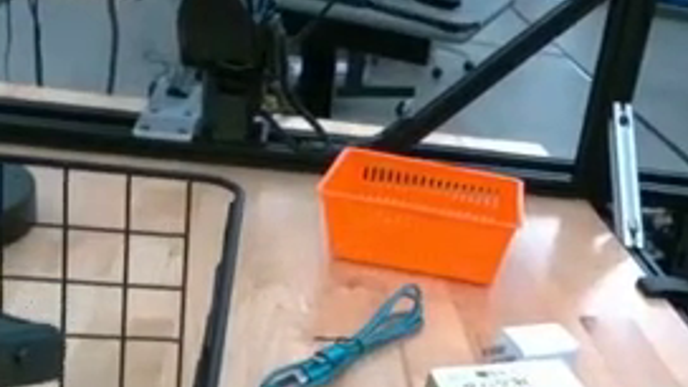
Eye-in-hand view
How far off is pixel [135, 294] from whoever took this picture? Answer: 56.6 centimetres
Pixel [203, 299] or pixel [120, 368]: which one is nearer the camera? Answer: Pixel [120, 368]
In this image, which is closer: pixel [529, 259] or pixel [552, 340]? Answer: Pixel [552, 340]
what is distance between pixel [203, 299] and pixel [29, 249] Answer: 12.9 centimetres
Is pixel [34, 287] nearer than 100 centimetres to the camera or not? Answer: Yes
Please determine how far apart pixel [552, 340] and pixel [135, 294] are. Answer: 27.7 centimetres
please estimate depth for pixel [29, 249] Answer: 60.5 centimetres
